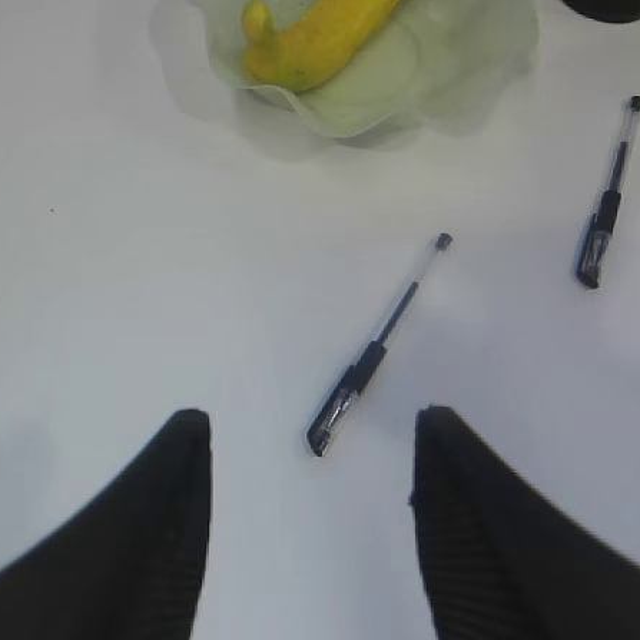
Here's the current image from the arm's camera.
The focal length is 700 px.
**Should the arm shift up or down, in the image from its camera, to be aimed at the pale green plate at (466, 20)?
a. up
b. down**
a.

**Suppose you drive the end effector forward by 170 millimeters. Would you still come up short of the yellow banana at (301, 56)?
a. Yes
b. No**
a.

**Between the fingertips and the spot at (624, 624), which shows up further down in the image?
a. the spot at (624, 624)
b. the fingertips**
a.

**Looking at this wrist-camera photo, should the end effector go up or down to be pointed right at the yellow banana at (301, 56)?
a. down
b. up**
b.

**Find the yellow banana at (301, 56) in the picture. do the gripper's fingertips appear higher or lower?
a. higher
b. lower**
b.

